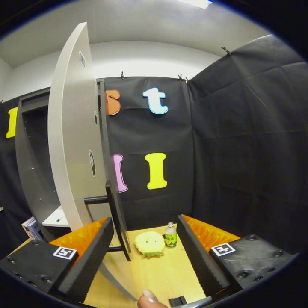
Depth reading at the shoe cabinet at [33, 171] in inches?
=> 18.1 in
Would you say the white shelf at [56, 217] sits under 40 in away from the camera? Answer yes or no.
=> Yes
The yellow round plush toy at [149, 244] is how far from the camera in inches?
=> 22.9 in
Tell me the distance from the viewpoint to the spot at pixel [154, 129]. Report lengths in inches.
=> 41.7 in
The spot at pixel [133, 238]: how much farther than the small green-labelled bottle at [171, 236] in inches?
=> 4.0 in
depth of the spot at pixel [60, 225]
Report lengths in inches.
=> 15.6 in
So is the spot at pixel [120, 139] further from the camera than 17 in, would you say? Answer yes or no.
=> Yes
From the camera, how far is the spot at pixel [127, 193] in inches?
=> 40.1 in
